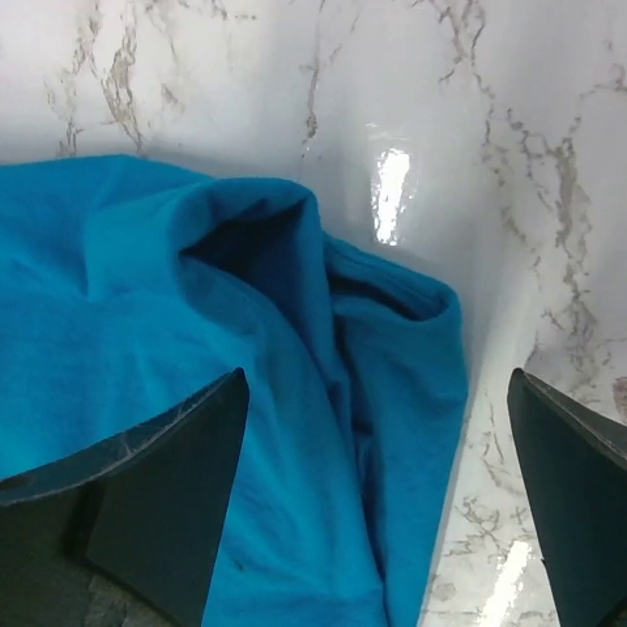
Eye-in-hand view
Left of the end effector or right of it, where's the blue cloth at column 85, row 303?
Left!
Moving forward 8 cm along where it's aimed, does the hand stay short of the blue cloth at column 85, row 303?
no
